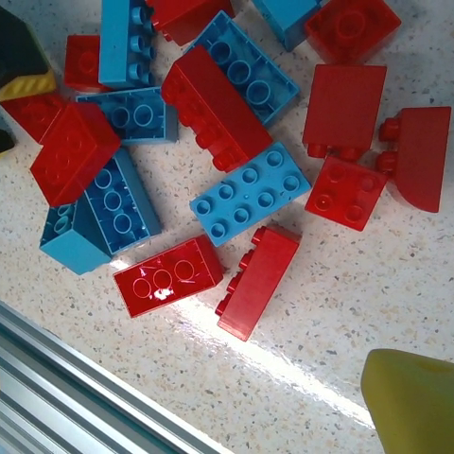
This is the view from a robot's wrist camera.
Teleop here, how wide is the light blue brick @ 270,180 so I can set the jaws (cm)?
3.2 centimeters
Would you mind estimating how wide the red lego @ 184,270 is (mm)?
31 millimeters
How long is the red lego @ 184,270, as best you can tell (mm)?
68 millimeters
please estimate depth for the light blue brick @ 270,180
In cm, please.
20.5 centimeters
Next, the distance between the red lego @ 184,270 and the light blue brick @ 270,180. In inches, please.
2.9 inches
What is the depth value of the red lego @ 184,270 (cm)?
22.6 centimeters
